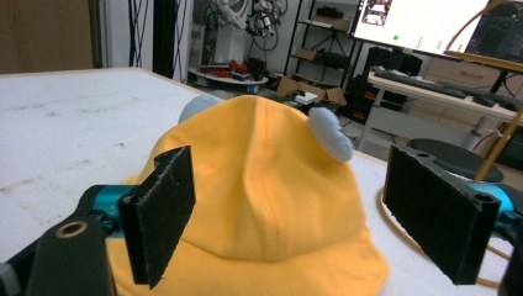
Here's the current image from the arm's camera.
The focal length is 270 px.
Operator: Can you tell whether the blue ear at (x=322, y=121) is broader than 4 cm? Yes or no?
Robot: no
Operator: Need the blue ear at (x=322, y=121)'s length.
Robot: My estimate is 4.3 cm.
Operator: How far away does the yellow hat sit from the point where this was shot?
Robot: About 16.8 cm from the camera.
